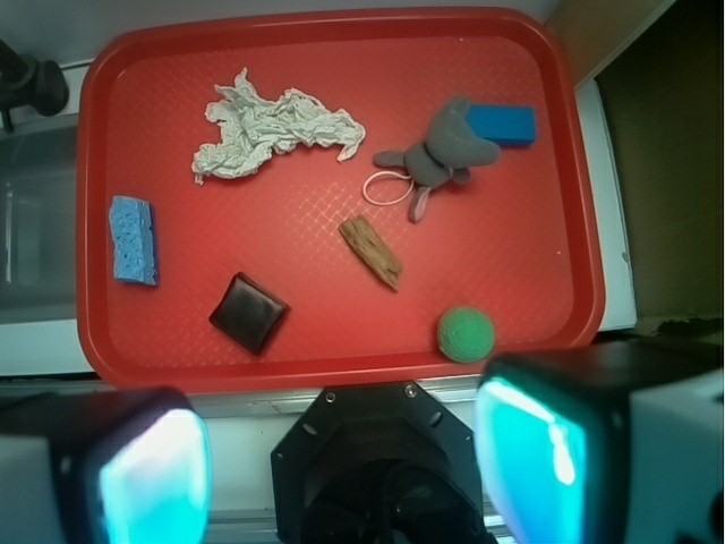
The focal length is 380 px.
Give your best guess for how wide the blue sponge is. A rough figure will do. Reply in plain English. The real-world width of the blue sponge is close to 3 centimetres.
How long is it, the blue sponge? A rough figure will do. Reply in plain English. Measured along its longest side, the blue sponge is about 6 centimetres.
Distance between the black block at (249, 313) and the blue sponge at (134, 239) please
A rough figure will do. Reply in plain English. From the black block to the blue sponge it is 10 centimetres.
Any idea how wide the black block is? A rough figure will do. Reply in plain English. The black block measures 4 centimetres across.
From this vantage point, how far off is the red tray? A rough figure will do. Reply in plain English. In camera coordinates, the red tray has a depth of 28 centimetres.
